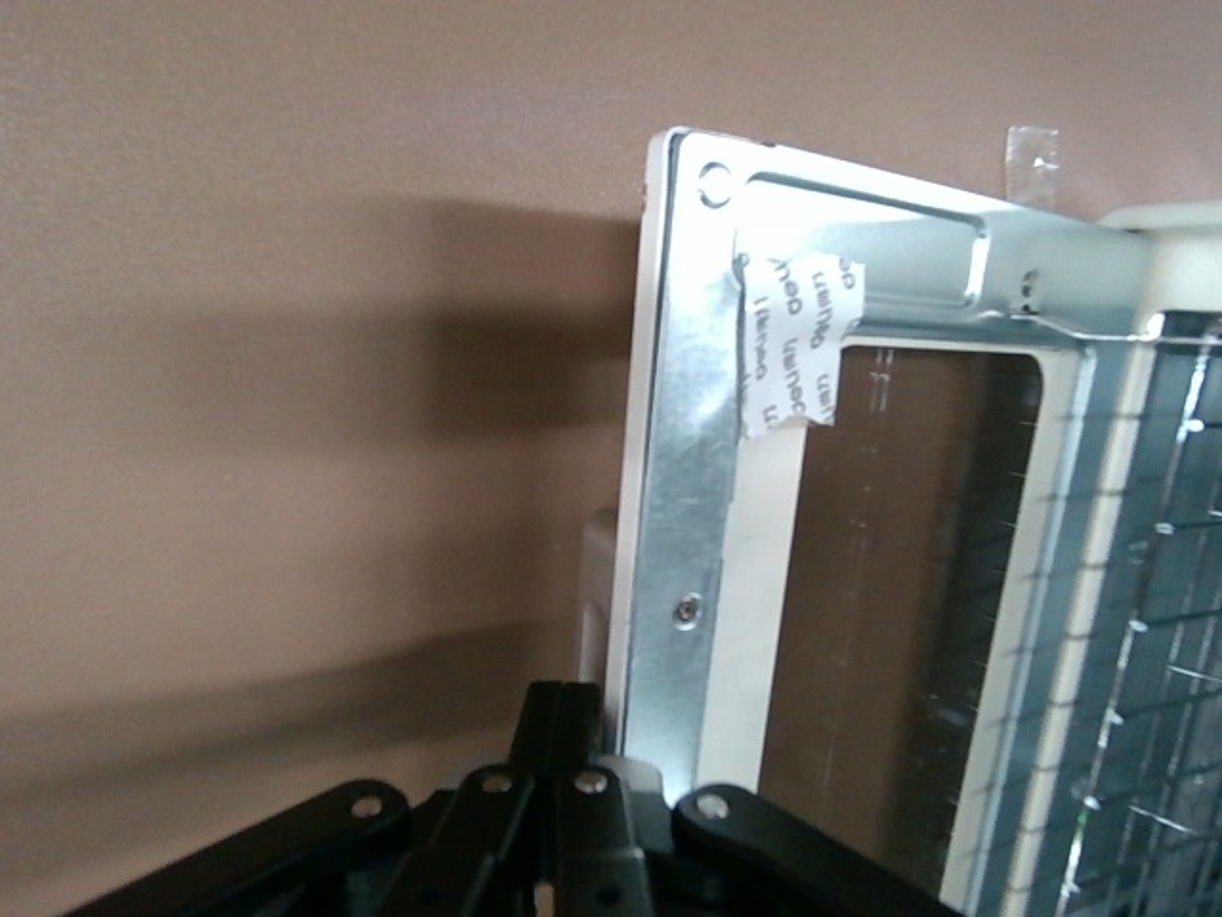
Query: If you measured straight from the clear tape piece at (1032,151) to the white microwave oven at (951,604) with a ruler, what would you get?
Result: 14.9 centimeters
